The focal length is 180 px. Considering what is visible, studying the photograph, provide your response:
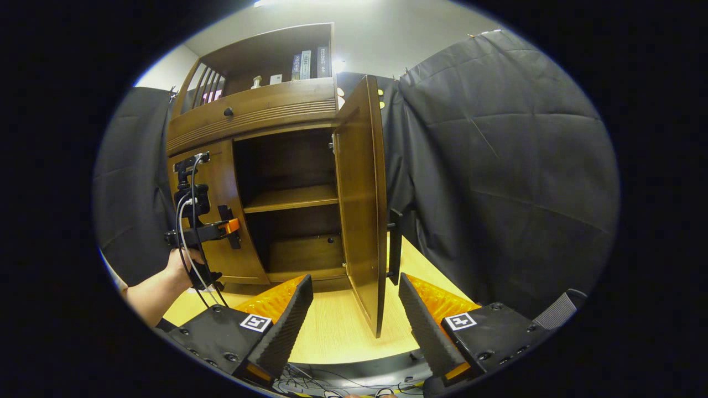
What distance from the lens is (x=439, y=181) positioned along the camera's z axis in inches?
28.46

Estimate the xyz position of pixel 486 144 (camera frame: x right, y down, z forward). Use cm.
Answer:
(44.5, -22.7, 44.4)

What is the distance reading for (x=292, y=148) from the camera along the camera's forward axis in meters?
0.58

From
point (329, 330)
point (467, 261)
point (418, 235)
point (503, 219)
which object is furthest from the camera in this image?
point (418, 235)

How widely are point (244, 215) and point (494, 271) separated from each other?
829mm

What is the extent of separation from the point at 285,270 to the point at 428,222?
2.133 feet

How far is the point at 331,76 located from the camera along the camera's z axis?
32.4cm

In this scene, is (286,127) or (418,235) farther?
(418,235)

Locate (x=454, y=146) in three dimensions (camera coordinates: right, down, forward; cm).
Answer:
(39.9, -25.9, 59.5)

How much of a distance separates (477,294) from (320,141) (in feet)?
3.08

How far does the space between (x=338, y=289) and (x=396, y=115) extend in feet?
3.13

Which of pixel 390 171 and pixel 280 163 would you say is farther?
pixel 390 171

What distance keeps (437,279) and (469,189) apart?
406 mm

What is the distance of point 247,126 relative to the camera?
29.8 cm

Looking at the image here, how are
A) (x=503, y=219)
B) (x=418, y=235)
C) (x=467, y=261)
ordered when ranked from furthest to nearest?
(x=418, y=235)
(x=467, y=261)
(x=503, y=219)

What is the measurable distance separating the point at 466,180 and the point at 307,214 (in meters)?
0.65

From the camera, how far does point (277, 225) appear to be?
65.8 cm

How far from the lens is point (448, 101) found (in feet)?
1.78

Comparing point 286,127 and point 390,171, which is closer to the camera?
point 286,127

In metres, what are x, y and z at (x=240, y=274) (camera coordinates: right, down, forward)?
(-0.325, 0.228, 0.387)

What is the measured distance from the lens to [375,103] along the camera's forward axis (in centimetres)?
11.9

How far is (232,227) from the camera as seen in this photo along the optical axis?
31.4cm

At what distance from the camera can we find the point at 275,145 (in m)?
0.56
